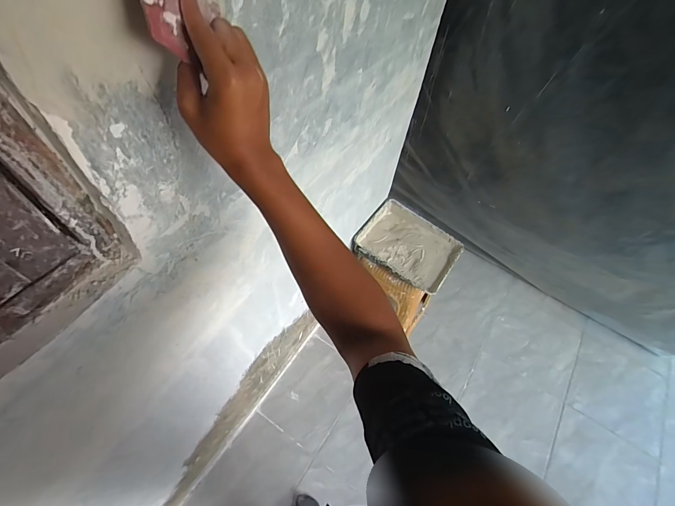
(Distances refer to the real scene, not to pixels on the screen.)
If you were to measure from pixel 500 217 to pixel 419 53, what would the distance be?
2.748 feet

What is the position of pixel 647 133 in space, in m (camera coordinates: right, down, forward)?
(0.793, -0.306, 0.863)

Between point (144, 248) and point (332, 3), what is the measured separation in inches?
16.65

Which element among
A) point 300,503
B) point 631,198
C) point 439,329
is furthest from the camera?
point 439,329

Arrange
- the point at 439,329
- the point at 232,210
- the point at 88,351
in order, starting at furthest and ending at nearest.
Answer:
the point at 439,329, the point at 232,210, the point at 88,351

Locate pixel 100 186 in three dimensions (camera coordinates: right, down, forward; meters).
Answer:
(-0.232, -0.065, 0.329)

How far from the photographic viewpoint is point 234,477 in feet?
4.04

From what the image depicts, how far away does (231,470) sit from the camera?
1239 mm

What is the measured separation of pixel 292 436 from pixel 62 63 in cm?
137.7

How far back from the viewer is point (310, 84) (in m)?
0.53

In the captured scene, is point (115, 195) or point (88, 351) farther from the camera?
point (88, 351)

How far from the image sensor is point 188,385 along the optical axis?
717 mm

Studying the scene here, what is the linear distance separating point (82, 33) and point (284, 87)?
26.4cm

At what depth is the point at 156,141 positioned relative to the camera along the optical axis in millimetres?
355

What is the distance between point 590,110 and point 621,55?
0.536ft

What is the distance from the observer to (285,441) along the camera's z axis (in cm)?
128.5

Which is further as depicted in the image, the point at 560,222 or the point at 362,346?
the point at 560,222

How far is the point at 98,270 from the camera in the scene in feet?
1.34

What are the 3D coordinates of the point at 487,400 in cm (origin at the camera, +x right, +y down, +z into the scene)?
(62.9, 62.0, 141.1)

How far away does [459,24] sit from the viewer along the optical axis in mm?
919

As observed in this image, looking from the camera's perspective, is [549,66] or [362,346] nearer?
[362,346]

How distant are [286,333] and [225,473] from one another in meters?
0.58

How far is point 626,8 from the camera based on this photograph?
2.256 feet
